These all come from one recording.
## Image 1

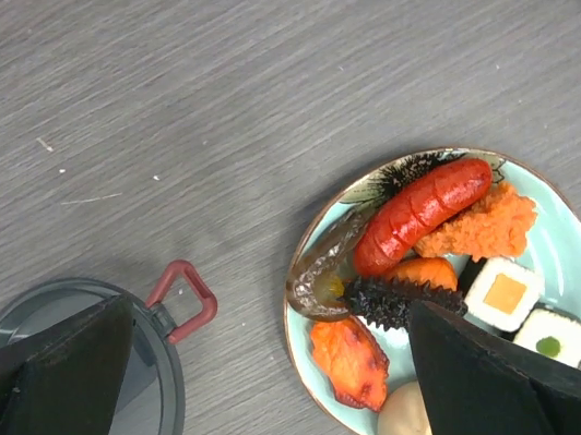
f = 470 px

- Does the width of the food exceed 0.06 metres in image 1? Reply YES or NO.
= NO
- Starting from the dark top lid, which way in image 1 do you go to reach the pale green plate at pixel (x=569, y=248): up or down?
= up
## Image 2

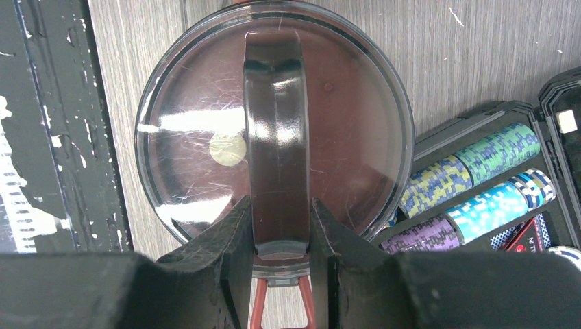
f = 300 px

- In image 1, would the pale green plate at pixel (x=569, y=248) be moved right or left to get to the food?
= left
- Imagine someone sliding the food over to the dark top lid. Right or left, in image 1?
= left
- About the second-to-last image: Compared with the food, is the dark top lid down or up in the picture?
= down
